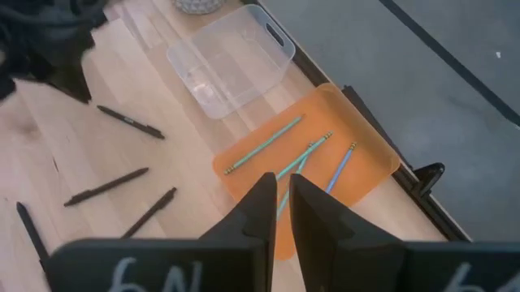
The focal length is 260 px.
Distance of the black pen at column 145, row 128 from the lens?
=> Around 48.2 cm
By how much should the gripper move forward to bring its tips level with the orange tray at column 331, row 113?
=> Around 38.7 cm
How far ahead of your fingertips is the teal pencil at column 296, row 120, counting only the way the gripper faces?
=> Around 38.4 cm
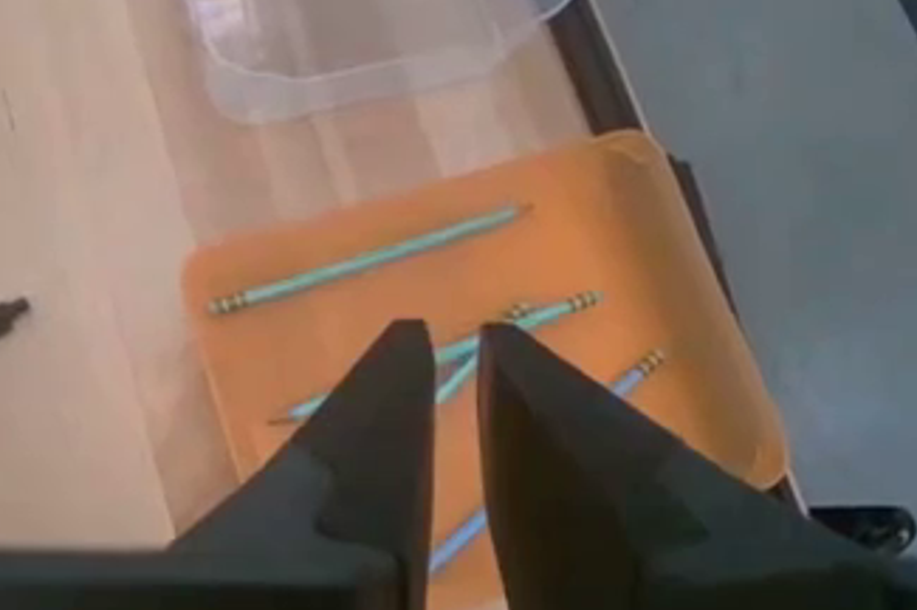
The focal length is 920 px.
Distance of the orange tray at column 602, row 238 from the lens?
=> Around 51.0 cm
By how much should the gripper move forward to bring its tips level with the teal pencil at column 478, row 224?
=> Around 37.3 cm
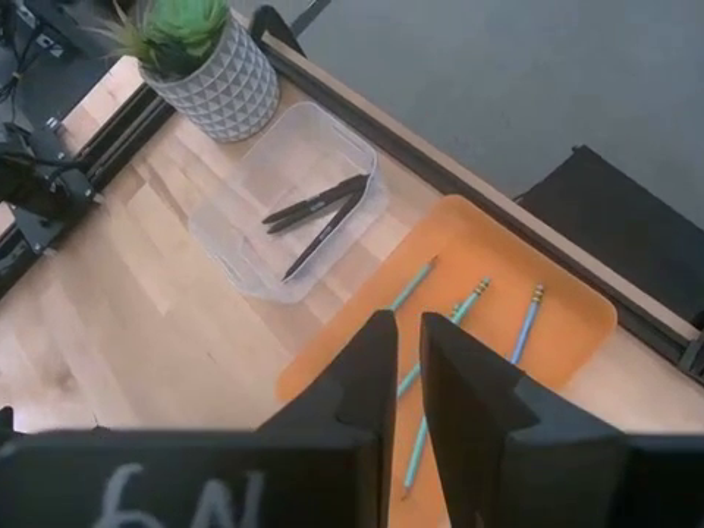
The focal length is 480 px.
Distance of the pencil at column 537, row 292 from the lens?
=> Around 44.2 cm
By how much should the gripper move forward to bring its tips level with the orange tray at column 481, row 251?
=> Around 35.0 cm
